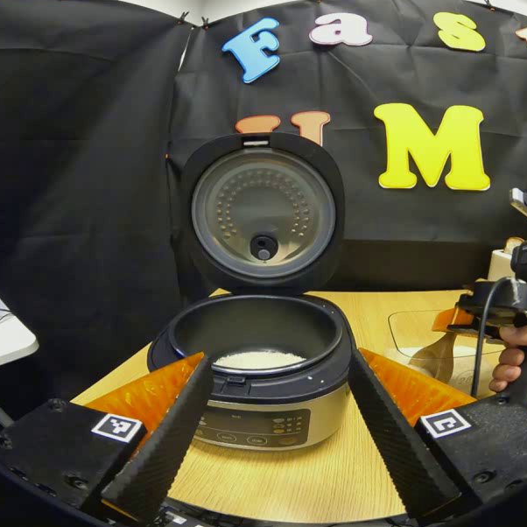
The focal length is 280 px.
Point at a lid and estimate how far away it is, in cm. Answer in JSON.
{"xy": [260, 179], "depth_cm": 33.3}
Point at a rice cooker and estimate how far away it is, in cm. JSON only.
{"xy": [260, 230], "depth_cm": 36.8}
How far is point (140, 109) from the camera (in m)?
0.777
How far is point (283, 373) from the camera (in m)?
0.205
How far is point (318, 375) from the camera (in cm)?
20.3
